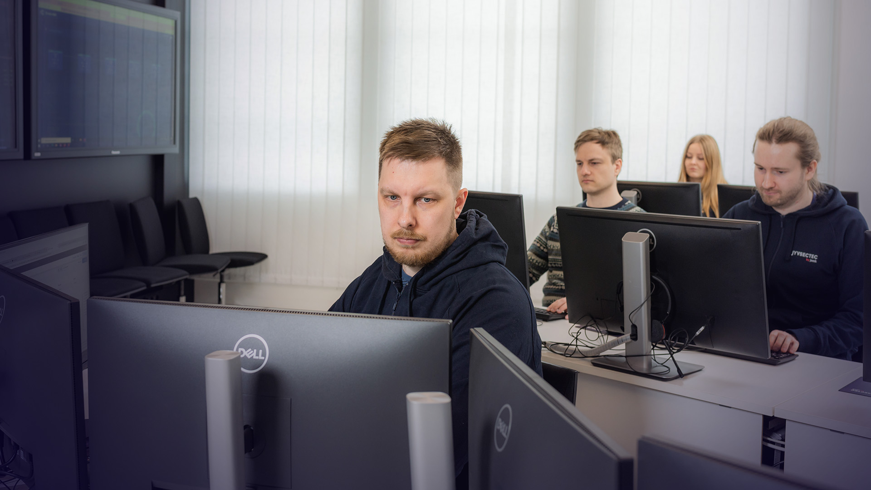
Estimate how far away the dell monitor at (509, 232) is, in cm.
249.0
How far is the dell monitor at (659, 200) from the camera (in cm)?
294.3
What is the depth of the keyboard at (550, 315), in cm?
270.1
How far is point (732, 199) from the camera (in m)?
2.967
